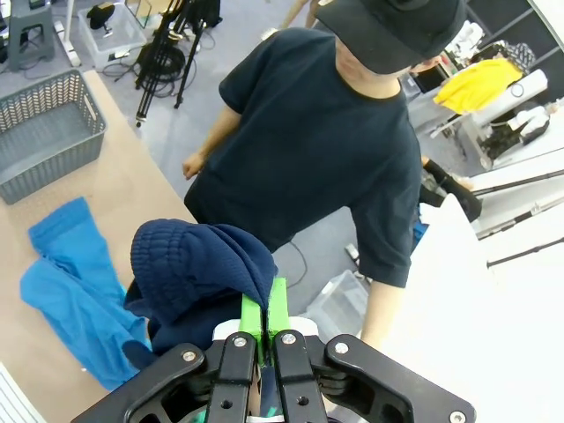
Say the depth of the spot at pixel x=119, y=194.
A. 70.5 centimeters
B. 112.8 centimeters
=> A.
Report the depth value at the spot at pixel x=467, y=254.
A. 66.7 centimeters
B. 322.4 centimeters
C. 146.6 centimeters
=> C.
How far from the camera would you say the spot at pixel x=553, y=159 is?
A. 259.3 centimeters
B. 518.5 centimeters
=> A.
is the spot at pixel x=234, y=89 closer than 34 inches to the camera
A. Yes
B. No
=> A.
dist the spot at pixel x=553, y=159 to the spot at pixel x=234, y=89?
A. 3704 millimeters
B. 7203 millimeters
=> A.
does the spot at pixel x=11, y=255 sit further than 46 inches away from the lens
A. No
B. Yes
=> A.
